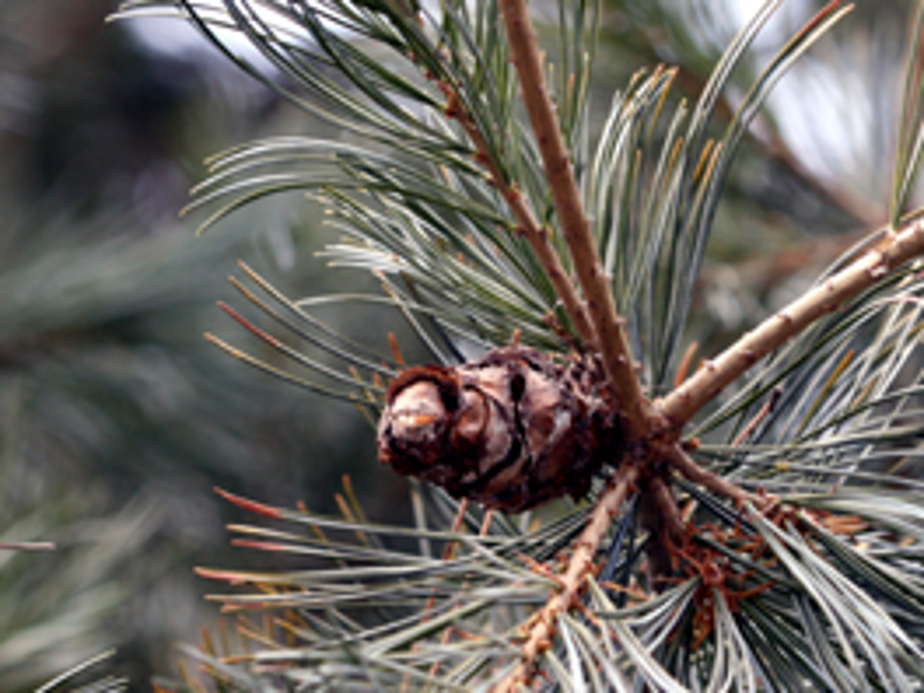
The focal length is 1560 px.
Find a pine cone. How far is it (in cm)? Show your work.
Pixel: (502, 428)
Opposite edges: (379, 428), (617, 428)
Span in pixels = 617 - 379 = 238 px
True span ≈ 4.8 cm
Distance = focal length × true span / span in pixels = 1560 × 4.8 / 238 = 31.5 cm
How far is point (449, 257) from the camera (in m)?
0.34
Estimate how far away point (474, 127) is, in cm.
30.8
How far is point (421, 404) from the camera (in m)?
0.30
